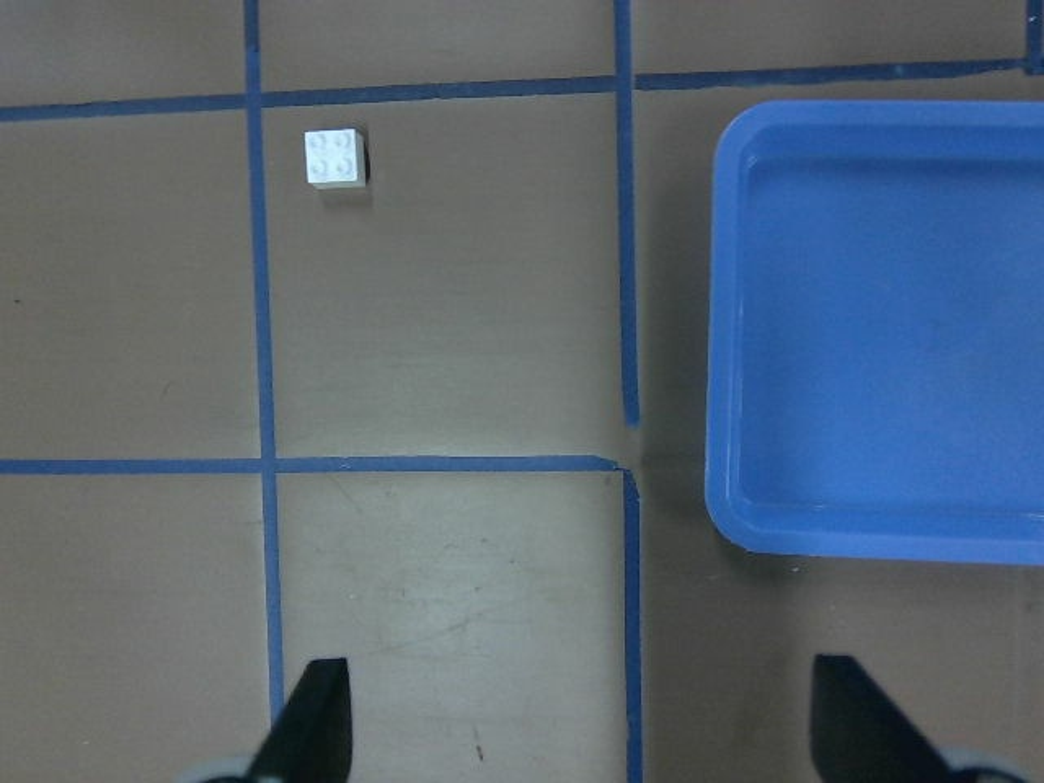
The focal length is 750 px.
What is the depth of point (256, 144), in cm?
49.5
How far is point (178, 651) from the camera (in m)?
0.518
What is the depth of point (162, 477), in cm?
51.2
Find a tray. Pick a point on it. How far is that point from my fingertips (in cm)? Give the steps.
Where the fingertips would meet: pixel (584, 665), depth ≈ 16.0 cm
Tray: pixel (875, 395), depth ≈ 46.6 cm
Forward = object depth - fingertip depth = 46.6 - 16.0 = 30.6 cm
Right of the fingertips ≈ 20.2 cm
Down from the fingertips ≈ -5.5 cm
Straight-line distance = √(forward² + right² + down²) = √(30.6² + 20.2² + (-5.5)²) = 37.1 cm
